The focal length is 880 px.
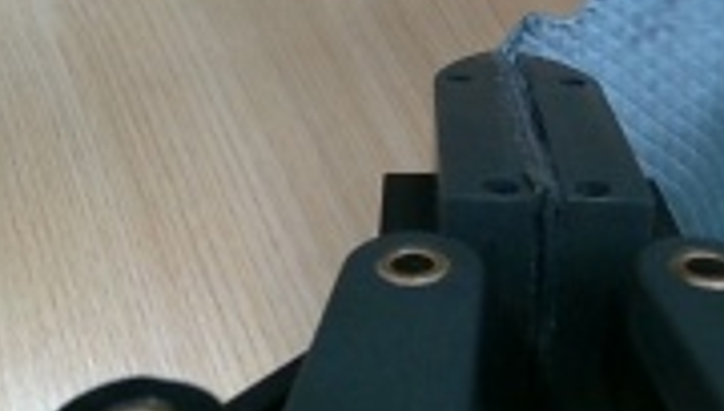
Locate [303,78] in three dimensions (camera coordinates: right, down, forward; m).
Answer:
(-0.013, -0.028, 0.195)

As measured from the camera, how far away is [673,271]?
73 mm

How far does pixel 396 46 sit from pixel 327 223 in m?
0.047

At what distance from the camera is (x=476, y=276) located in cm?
7.3

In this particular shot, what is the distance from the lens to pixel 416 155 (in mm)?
185

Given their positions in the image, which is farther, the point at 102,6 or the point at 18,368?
the point at 102,6

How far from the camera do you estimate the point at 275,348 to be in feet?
0.547

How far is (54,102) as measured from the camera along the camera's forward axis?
0.194m

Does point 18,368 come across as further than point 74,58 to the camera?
No

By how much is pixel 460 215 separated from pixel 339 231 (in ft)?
0.316

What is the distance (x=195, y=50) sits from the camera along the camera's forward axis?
7.84 inches

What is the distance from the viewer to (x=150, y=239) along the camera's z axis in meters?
0.178

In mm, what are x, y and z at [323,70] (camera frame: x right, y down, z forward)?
(-8, -30, 195)

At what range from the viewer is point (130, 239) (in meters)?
0.178

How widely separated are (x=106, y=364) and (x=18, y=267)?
2.8cm

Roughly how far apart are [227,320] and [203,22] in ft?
0.238

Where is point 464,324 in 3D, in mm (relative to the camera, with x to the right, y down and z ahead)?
(8, 9, 68)

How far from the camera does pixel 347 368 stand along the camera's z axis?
0.210 feet

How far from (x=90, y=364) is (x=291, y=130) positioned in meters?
0.060
